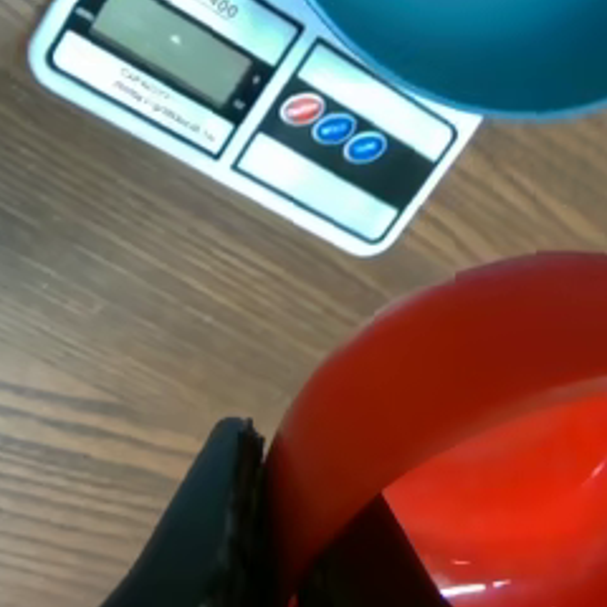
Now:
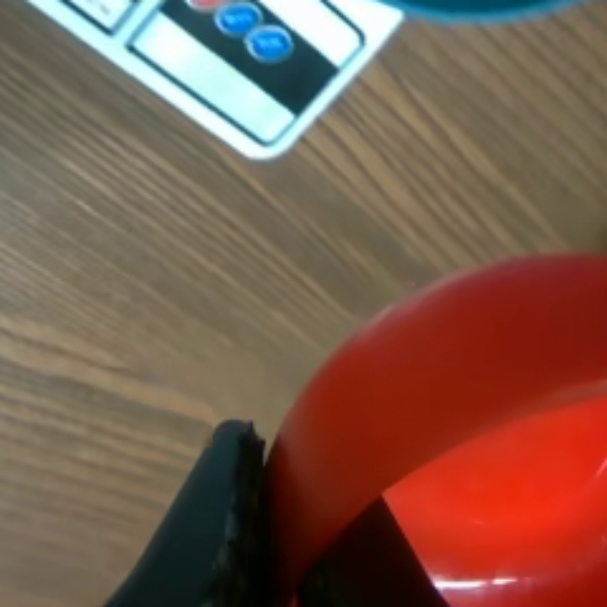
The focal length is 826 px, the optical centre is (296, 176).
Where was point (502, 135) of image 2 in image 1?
[606, 203]
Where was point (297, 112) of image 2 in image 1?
[399, 208]
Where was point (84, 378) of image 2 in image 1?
hidden
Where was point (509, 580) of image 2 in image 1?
moved
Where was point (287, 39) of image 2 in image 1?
[381, 141]
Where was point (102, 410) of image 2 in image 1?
hidden
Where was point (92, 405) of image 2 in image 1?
hidden
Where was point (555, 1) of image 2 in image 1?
out of view
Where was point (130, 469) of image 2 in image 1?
hidden
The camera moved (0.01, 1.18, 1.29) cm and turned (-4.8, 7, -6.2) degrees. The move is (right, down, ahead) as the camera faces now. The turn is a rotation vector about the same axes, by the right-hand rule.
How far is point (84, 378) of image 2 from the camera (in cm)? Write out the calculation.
In image 1: hidden, so can't triangulate
Depth by eye ≈ 33.4 cm
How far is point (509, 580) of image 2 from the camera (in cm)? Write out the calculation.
In image 1: it moved, so can't triangulate
Depth by eye ≈ 10.3 cm
